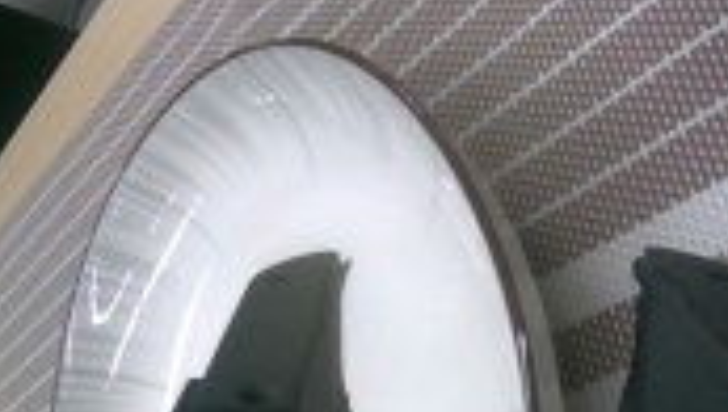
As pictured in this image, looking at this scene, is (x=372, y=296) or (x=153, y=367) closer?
(x=372, y=296)

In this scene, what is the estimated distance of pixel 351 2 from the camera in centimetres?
24.0

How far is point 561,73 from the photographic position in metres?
0.18

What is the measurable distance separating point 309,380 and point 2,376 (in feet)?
1.17

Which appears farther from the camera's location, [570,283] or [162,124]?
[162,124]

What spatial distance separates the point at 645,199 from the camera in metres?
0.16

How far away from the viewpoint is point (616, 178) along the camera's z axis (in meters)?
0.17

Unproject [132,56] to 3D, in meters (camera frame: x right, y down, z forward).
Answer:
(-0.084, -0.054, 0.340)

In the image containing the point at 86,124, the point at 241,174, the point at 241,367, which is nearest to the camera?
the point at 241,367

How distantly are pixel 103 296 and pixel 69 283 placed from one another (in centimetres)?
9.9

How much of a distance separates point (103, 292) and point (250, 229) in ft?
0.18

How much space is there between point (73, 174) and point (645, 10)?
0.861 feet

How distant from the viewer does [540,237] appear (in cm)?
17.9

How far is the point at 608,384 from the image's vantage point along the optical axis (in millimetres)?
162

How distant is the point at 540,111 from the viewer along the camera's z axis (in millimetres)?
184

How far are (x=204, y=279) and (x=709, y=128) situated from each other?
144mm

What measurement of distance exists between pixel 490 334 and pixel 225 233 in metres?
0.09

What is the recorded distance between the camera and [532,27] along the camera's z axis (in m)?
0.19

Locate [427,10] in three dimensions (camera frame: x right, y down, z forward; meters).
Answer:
(0.015, -0.045, 0.216)

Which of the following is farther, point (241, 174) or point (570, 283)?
point (241, 174)

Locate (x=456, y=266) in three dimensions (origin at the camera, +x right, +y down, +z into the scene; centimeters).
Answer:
(2.0, 1.3, 19.2)

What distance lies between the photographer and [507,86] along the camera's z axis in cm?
19.2

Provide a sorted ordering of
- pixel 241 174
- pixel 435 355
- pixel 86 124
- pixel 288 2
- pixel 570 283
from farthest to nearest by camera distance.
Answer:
pixel 86 124, pixel 288 2, pixel 241 174, pixel 435 355, pixel 570 283
